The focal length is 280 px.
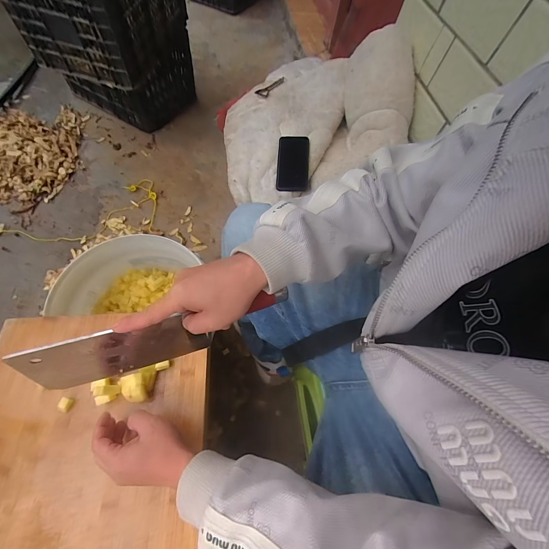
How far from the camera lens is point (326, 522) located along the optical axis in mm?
243

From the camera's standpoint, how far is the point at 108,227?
959 millimetres

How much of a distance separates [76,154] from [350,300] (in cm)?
124.8

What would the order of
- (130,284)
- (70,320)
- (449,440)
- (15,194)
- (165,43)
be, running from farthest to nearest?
(165,43) > (15,194) > (130,284) > (70,320) > (449,440)

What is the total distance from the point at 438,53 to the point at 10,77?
1935mm

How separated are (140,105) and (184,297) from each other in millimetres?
1241

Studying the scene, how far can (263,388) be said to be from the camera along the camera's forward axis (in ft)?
2.491

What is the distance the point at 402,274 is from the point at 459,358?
0.199ft

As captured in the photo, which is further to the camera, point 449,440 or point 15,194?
point 15,194

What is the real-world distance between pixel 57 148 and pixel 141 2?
0.608 metres

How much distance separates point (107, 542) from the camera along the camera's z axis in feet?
1.126

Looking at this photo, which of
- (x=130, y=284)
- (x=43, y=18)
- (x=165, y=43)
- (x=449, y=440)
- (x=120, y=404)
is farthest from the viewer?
(x=165, y=43)

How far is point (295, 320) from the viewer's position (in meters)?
0.441

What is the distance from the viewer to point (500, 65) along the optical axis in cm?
51.9

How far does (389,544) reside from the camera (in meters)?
0.213

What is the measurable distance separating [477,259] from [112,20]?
106.4 centimetres

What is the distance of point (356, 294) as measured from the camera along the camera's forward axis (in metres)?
0.445

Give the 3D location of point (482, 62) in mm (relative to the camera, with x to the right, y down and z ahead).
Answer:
(399, -408, 549)

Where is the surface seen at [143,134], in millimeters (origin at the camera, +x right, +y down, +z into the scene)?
(-570, -610, 1202)

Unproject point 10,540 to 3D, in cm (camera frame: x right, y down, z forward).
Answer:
(-32.6, 32.7, 34.0)

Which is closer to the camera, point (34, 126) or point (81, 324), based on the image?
point (81, 324)

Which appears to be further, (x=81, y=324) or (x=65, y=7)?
(x=65, y=7)

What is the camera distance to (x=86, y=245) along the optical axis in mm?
905
